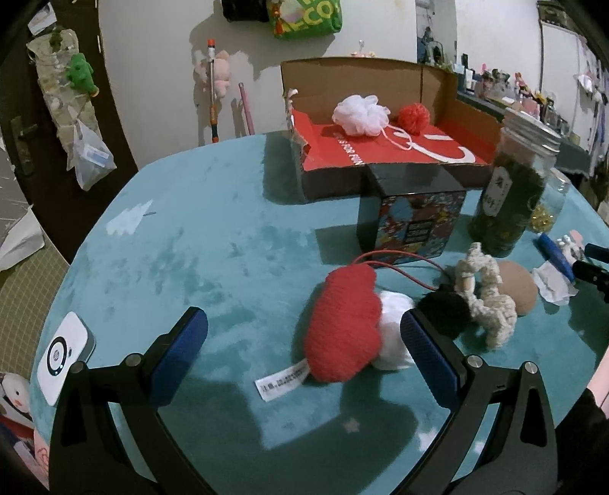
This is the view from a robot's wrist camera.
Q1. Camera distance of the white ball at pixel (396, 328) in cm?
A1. Relative to the camera, the white ball at pixel (396, 328) sits at a depth of 11.3 cm.

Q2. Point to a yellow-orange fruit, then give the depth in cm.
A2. The camera can't see the yellow-orange fruit from here.

